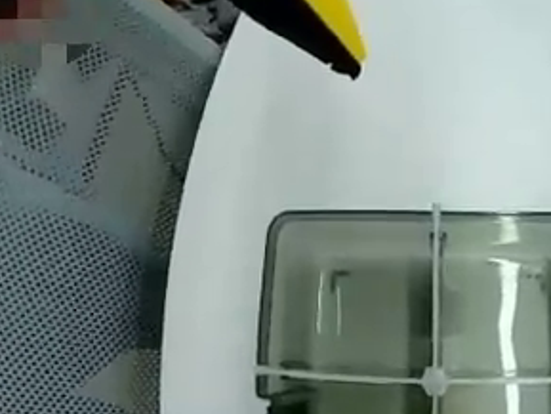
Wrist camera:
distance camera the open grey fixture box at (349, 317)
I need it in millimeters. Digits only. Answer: 164
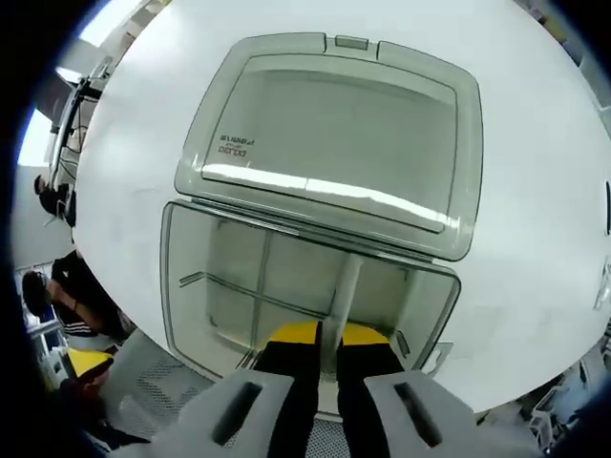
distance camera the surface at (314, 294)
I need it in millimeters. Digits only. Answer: 130
